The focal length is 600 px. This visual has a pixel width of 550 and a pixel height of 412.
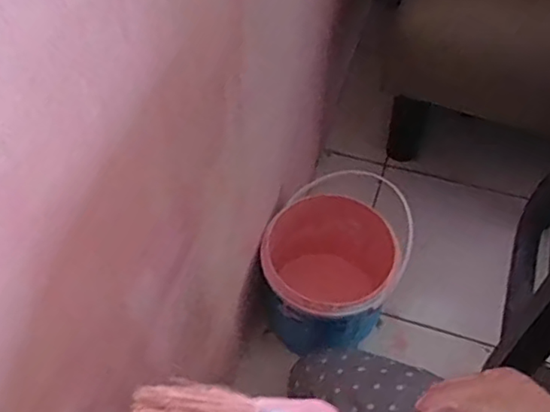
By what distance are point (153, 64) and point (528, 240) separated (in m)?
0.661

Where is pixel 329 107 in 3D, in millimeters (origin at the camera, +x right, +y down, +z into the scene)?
(102, -186, 1142)

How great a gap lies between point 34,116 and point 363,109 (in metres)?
0.936

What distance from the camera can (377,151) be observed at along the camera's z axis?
1.175 metres

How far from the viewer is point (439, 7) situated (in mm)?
887

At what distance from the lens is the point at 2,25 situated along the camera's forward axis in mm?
233

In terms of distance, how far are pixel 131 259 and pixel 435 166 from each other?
0.812 m

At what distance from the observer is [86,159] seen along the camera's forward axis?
32.1 cm

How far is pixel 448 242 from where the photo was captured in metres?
1.112

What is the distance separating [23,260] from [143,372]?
0.243 metres

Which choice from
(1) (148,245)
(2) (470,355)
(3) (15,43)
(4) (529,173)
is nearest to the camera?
(3) (15,43)

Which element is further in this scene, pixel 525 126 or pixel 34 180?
pixel 525 126

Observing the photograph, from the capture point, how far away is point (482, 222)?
1.162 metres

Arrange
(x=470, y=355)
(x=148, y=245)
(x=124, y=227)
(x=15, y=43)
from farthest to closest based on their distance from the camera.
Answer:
(x=470, y=355), (x=148, y=245), (x=124, y=227), (x=15, y=43)

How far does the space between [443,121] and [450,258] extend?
248 mm

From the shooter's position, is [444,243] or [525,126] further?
[444,243]

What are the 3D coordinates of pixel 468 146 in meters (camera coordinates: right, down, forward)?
(0.333, -0.103, 1.053)

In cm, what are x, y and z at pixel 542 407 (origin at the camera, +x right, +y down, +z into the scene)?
(12.2, 9.2, 28.0)

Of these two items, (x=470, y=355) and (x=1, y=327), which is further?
(x=470, y=355)

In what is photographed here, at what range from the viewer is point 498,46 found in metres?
0.905

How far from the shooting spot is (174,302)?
20.42 inches

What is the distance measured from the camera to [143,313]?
18.39 inches

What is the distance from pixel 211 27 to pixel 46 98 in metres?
0.215
